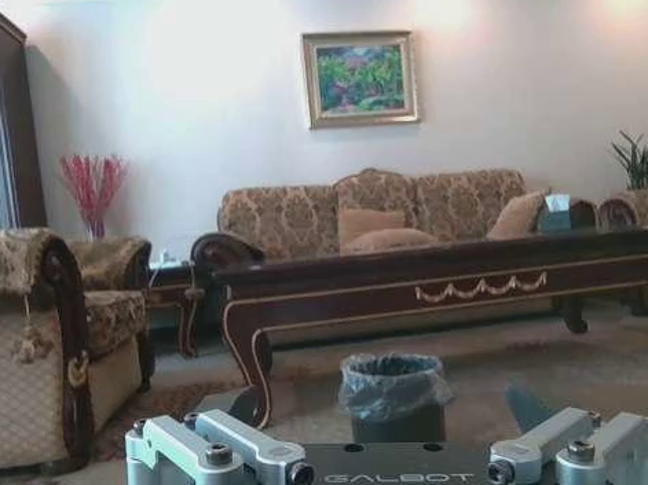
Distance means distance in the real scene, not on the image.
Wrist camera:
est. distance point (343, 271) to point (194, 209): 2.31 meters
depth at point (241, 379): 2.34 meters
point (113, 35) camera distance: 3.76 meters
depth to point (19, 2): 3.71 meters
